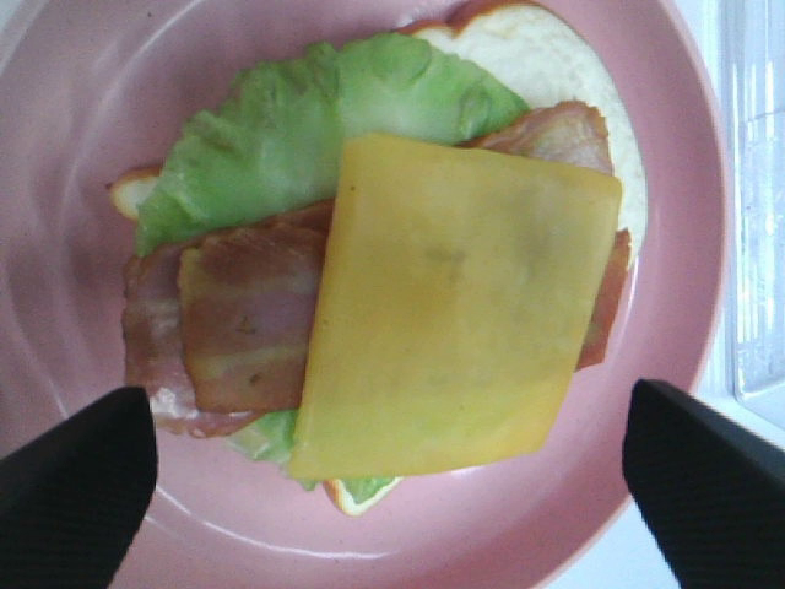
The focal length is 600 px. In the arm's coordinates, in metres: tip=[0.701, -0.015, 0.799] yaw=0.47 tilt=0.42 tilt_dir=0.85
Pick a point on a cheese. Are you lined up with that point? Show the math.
Cheese: pixel (467, 254)
Spot straight below the gripper: (344, 376)
Offset right in the picture ≈ 0.031 m
Offset up in the picture ≈ 0.028 m
Picture right, in the arm's axes = (cos(yaw), sin(yaw)) = (cos(0.47), sin(0.47)) = (0.892, 0.453)
Picture up, in the arm's axes = (-sin(yaw), cos(yaw)) = (-0.453, 0.892)
Move = offset right × picture right + offset up × picture up = 0.031 × (0.892, 0.453) + 0.028 × (-0.453, 0.892) = (0.015, 0.039) m
Target = tip + move = (0.701, -0.015) + (0.015, 0.039) = (0.716, 0.024) m
Distance to move = √(0.015² + 0.039²) = 0.042 m
Lined up (within 0.02 m)? 0.042 ≥ 0.02, so no
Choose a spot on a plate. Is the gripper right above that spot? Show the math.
Plate: pixel (102, 80)
Spot straight below the gripper: (344, 376)
Offset right in the picture ≈ -0.049 m
Offset up in the picture ≈ 0.067 m
Picture right, in the arm's axes = (cos(yaw), sin(yaw)) = (cos(0.47), sin(0.47)) = (0.892, 0.453)
Picture up, in the arm's axes = (-sin(yaw), cos(yaw)) = (-0.453, 0.892)
Move = offset right × picture right + offset up × picture up = -0.049 × (0.892, 0.453) + 0.067 × (-0.453, 0.892) = (-0.074, 0.038) m
Target = tip + move = (0.701, -0.015) + (-0.074, 0.038) = (0.627, 0.023) m
Distance to move = √((-0.074)² + 0.038²) = 0.083 m
Lined up (within 0.02 m)? 0.083 ≥ 0.02, so no
